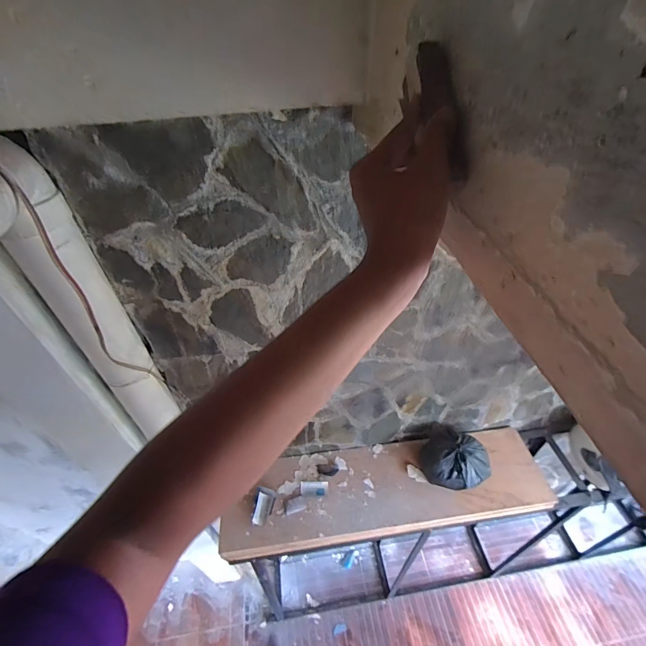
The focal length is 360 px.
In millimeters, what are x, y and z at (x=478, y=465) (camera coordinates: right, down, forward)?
(560, 510, 1274)

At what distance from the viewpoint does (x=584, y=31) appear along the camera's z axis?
6.22 inches

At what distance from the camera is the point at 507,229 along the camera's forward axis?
0.23m

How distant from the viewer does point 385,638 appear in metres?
1.95

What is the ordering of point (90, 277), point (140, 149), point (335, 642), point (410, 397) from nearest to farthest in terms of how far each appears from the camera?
point (140, 149) < point (90, 277) < point (410, 397) < point (335, 642)

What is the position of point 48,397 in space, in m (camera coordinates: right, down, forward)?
(-0.967, 0.263, 1.253)

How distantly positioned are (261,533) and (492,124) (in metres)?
1.31

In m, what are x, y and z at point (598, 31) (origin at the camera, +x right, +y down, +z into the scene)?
(0.118, -0.124, 0.152)

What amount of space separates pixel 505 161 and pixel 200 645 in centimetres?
262.8

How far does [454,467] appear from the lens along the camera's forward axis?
126.0cm

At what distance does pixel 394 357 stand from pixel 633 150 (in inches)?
37.39

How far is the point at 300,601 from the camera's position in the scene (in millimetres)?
2067

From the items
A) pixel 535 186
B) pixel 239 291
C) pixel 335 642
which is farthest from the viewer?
pixel 335 642

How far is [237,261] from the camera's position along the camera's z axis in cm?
76.0

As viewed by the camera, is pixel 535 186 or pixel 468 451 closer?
pixel 535 186

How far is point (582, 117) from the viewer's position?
0.16 metres

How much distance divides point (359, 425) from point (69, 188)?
108.6cm

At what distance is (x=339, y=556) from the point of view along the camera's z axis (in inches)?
86.40

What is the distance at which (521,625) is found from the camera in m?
2.02

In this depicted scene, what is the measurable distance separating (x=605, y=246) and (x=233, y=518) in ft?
4.31

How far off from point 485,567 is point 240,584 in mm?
1486

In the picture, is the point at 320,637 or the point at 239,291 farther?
the point at 320,637

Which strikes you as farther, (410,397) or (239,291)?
(410,397)
